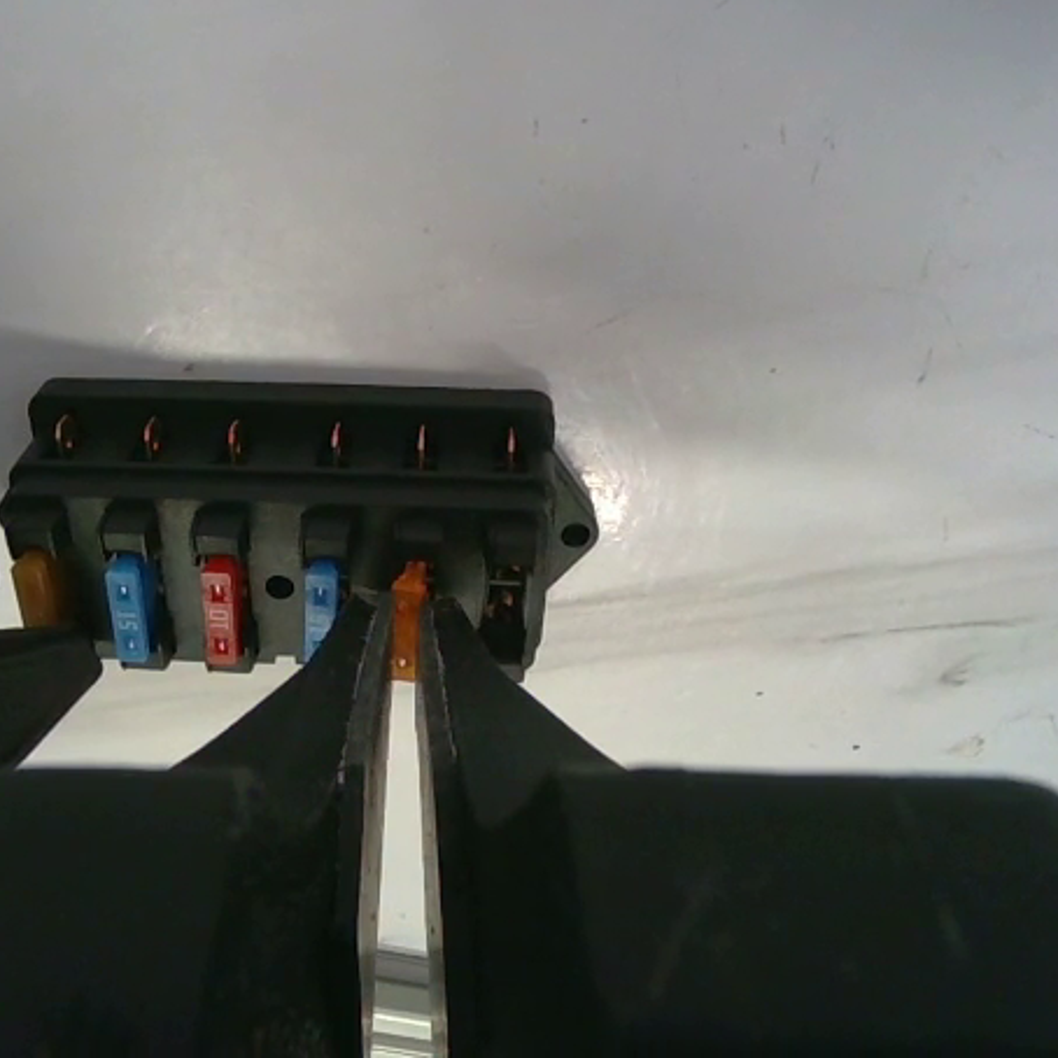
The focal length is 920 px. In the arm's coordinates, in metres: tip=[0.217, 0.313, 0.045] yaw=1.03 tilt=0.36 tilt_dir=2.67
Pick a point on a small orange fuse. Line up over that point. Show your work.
Small orange fuse: pixel (411, 586)
Where the gripper would land: (390, 582)
Offset right in the picture ≈ 0.004 m
Offset up in the picture ≈ 0.007 m
Picture right, in the arm's axes = (cos(yaw), sin(yaw)) = (cos(1.03), sin(1.03)) = (0.515, 0.857)
Picture up, in the arm's axes = (-sin(yaw), cos(yaw)) = (-0.857, 0.515)
Move = offset right · picture right + offset up · picture up = 0.004 · (0.515, 0.857) + 0.007 · (-0.857, 0.515) = (-0.004, 0.007) m
New position = tip + move = (0.217, 0.313) + (-0.004, 0.007) = (0.213, 0.320) m
Distance to move = √((-0.004)² + 0.007²) = 0.008 m
Lined up to begin with (within 0.02 m)? 0.008 < 0.02, so yes
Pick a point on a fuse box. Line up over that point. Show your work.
Fuse box: pixel (189, 520)
Where the gripper would land: (390, 582)
Offset right in the picture ≈ -0.034 m
Offset up in the picture ≈ 0.011 m
Picture right, in the arm's axes = (cos(yaw), sin(yaw)) = (cos(1.03), sin(1.03)) = (0.515, 0.857)
Picture up, in the arm's axes = (-sin(yaw), cos(yaw)) = (-0.857, 0.515)
Move = offset right · picture right + offset up · picture up = -0.034 · (0.515, 0.857) + 0.011 · (-0.857, 0.515) = (-0.027, -0.023) m
New position = tip + move = (0.217, 0.313) + (-0.027, -0.023) = (0.190, 0.290) m
Distance to move = √((-0.027)² + (-0.023)²) = 0.035 m
Lined up to begin with (within 0.02 m)? 0.035 ≥ 0.02, so no
